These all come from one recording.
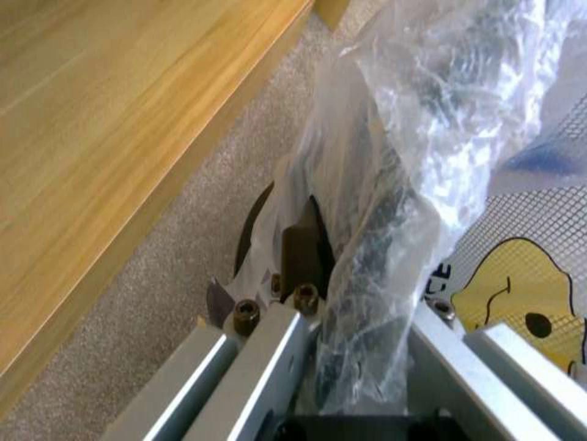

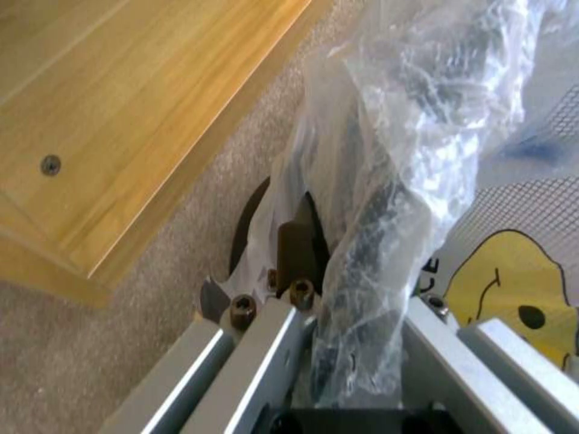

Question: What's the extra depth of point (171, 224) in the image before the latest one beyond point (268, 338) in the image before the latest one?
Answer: I'd say 11.7in.

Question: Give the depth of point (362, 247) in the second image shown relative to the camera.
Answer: Point (362, 247) in the second image shown sits about 3.4in away.

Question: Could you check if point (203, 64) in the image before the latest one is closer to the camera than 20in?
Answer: Yes

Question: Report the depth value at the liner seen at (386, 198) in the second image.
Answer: It's roughly 3.4in from the lens.

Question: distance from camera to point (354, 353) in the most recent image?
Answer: Roughly 3.4in from the viewpoint.

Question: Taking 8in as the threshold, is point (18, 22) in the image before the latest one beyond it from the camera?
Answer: Yes

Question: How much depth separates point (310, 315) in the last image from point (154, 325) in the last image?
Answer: Around 9.0in, I think.

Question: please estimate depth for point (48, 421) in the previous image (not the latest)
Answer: 11.7in or so.

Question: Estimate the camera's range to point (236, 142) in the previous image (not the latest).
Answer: Point (236, 142) in the previous image (not the latest) sits about 17.6in away.

